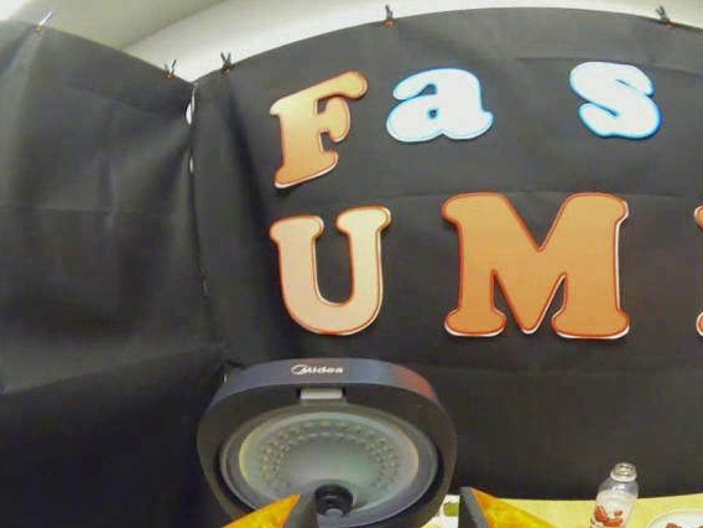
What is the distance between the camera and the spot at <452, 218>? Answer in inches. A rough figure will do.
30 in
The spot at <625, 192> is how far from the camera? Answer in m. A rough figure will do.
0.61 m
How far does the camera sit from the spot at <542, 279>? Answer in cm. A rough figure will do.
66 cm
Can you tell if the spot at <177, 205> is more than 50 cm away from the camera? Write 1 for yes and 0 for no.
1
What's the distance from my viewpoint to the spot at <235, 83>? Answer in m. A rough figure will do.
1.14 m
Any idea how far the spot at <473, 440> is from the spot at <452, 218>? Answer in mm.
512 mm
